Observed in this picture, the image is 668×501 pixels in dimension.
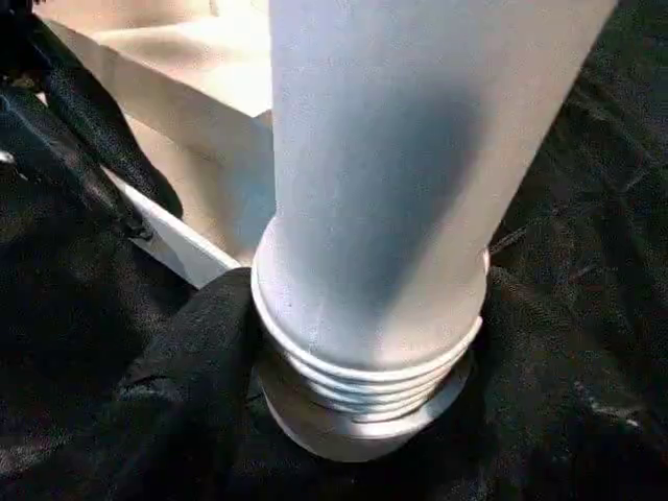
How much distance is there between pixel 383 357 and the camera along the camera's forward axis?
0.250 ft

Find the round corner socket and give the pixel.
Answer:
(361, 411)
